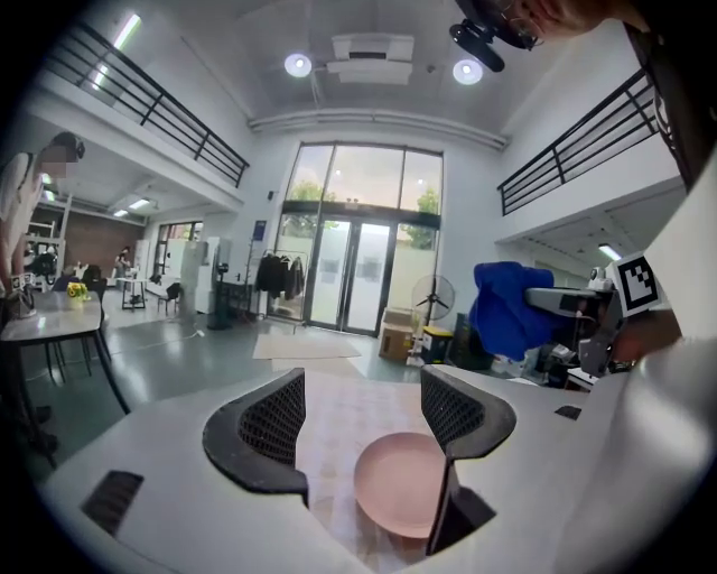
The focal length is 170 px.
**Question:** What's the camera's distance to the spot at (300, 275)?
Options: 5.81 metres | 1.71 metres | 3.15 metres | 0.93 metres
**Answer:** 3.15 metres

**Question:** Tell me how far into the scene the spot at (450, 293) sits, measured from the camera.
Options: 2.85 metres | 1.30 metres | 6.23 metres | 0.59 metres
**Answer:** 2.85 metres

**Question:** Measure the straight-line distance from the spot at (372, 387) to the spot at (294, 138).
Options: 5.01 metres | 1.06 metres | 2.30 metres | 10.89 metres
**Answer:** 5.01 metres

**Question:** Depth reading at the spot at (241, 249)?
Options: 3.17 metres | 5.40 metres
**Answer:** 3.17 metres

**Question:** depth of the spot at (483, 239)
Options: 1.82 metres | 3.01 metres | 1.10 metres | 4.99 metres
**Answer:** 3.01 metres

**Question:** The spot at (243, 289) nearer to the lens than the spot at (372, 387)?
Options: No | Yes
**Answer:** No

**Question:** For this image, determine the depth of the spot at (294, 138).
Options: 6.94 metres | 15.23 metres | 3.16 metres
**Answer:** 3.16 metres

